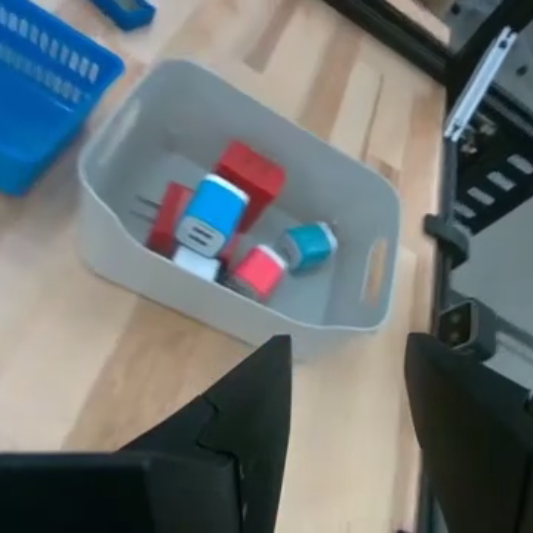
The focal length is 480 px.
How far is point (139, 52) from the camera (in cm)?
41.8
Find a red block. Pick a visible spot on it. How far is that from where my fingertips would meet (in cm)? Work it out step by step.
Where the fingertips would meet: pixel (356, 355), depth: about 11.0 cm
Red block: pixel (253, 172), depth: about 33.3 cm
Ahead = object depth - fingertip depth = 33.3 - 11.0 = 22.3 cm
Right of the fingertips: about -5.0 cm
Down from the fingertips: about -8.8 cm
Distance = sqrt(ahead^2 + right^2 + down^2) = sqrt(22.3^2 + (-5.0)^2 + (-8.8)^2) = 24.5 cm
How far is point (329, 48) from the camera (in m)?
0.581
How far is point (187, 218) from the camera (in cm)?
28.9
